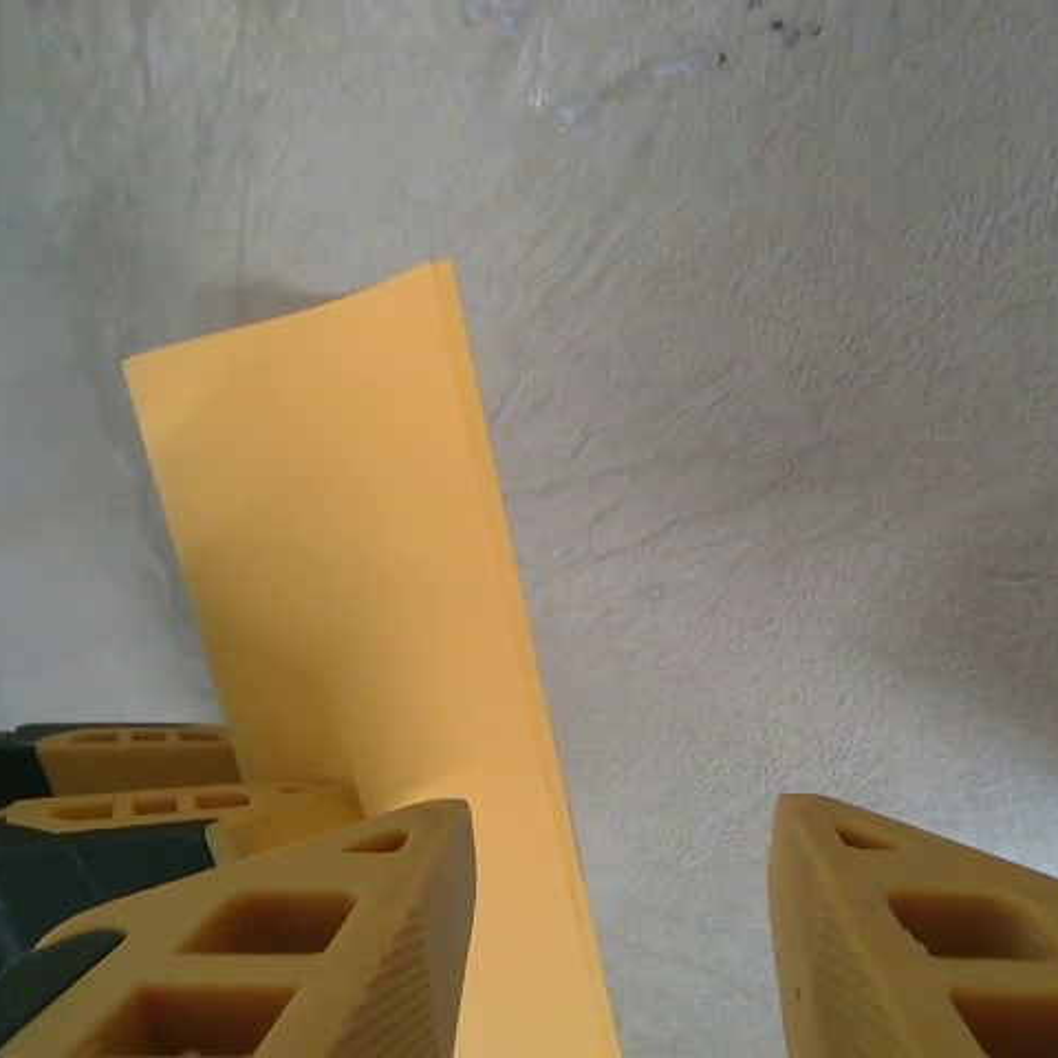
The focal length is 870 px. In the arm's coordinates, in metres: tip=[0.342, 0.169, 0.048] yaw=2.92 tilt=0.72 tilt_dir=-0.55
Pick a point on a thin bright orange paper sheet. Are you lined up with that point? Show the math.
Thin bright orange paper sheet: at (318, 441)
Spot straight below the gripper: (793, 718)
Gap right in the picture ≈ -0.112 m
Gap up in the picture ≈ 0.028 m
Picture right, in the arm's axes = (cos(yaw), sin(yaw)) = (cos(2.92), sin(2.92)) = (-0.976, 0.220)
Picture up, in the arm's axes = (-sin(yaw), cos(yaw)) = (-0.220, -0.976)
Move = gap right × picture right + gap up × picture up = -0.112 × (-0.976, 0.220) + 0.028 × (-0.220, -0.976) = (0.103, -0.052) m
Goal = tip + move = (0.342, 0.169) + (0.103, -0.052) = (0.445, 0.117) m
Length of the move = √(0.103² + (-0.052)²) = 0.115 m
Lined up (within 0.02 m)? 0.115 ≥ 0.02, so no
